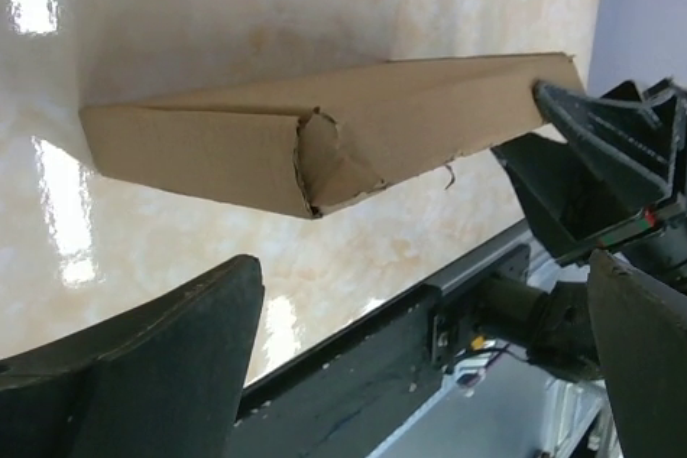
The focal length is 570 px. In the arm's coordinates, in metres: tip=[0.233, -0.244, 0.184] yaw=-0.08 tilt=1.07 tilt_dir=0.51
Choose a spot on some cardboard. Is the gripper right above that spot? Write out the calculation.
Cardboard: pixel (303, 148)
Where the gripper would land: (219, 201)
Gap right in the image ≈ 0.002 m
Gap up in the image ≈ 0.024 m
Image right, in the arm's axes = (cos(yaw), sin(yaw)) = (cos(-0.08), sin(-0.08)) = (0.997, -0.080)
Image up, in the arm's axes = (-sin(yaw), cos(yaw)) = (0.080, 0.997)
Move = gap right × image right + gap up × image up = 0.002 × (0.997, -0.080) + 0.024 × (0.080, 0.997) = (0.004, 0.024) m
Target = tip + move = (0.233, -0.244) + (0.004, 0.024) = (0.237, -0.220) m
Length of the move = √(0.004² + 0.024²) = 0.024 m
Lined up (within 0.02 m)? 0.024 ≥ 0.02, so no
